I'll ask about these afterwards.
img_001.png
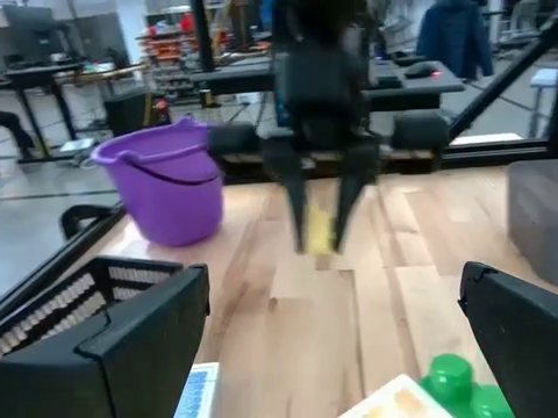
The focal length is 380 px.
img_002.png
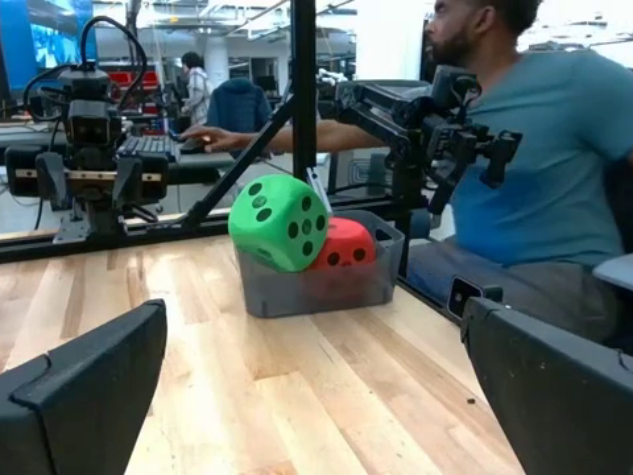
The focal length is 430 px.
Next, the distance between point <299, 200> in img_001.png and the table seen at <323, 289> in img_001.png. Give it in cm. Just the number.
14.3
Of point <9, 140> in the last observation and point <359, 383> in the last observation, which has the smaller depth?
point <359, 383> in the last observation
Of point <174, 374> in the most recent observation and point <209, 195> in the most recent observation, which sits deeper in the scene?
point <209, 195> in the most recent observation
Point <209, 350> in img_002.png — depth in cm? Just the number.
41.9
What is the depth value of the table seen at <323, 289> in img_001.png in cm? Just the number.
38.5
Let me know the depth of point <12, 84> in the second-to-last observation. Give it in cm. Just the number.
363.4
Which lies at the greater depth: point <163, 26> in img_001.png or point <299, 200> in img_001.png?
point <163, 26> in img_001.png
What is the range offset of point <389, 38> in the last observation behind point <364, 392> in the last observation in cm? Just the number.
332.3
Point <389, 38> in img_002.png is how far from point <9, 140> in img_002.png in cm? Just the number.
333.9
